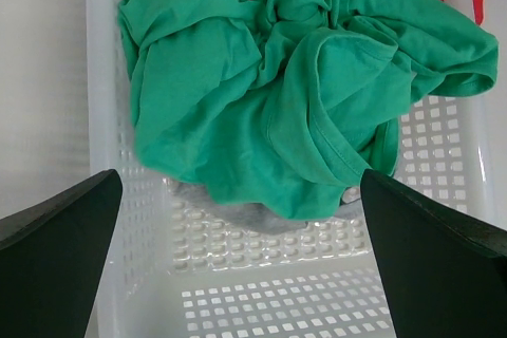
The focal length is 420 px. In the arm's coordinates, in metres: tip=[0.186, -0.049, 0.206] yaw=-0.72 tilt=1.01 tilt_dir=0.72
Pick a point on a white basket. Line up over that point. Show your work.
White basket: pixel (274, 314)
Going straight down, the gripper lands at: (197, 178)
Error right in the picture: about 0.053 m
Error up in the picture: about -0.095 m
Picture right, in the arm's axes = (cos(yaw), sin(yaw)) = (cos(-0.72), sin(-0.72)) = (0.752, -0.659)
Picture up, in the arm's axes = (-sin(yaw), cos(yaw)) = (0.659, 0.752)
Move = error right * picture right + error up * picture up = 0.053 * (0.752, -0.659) + (-0.095) * (0.659, 0.752) = (-0.023, -0.106) m
Goal = tip + move = (0.186, -0.049) + (-0.023, -0.106) = (0.163, -0.155) m
Length of the move = sqrt((-0.023)^2 + (-0.106)^2) = 0.108 m
Lined up before the move (within 0.02 m)? 0.108 >= 0.02, so no
